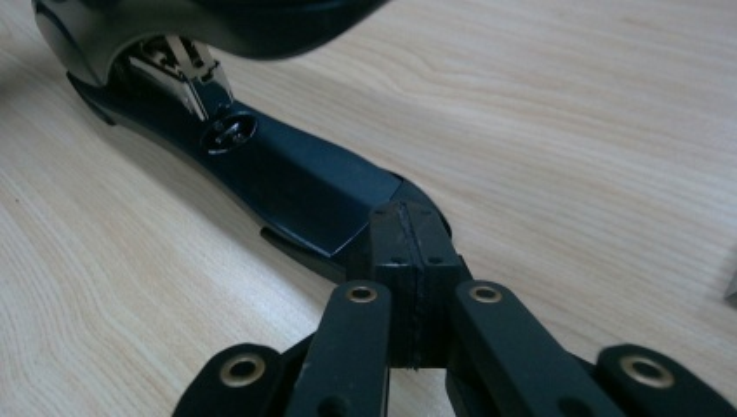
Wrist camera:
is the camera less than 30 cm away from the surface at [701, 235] Yes.
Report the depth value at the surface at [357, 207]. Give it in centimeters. Depth: 14.0 cm.
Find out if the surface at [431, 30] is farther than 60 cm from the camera No.
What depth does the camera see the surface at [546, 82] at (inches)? 8.0 in, roughly.
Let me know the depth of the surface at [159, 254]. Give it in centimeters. It's 15.4 cm away.
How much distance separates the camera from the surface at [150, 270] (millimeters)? Estimated at 149 mm.
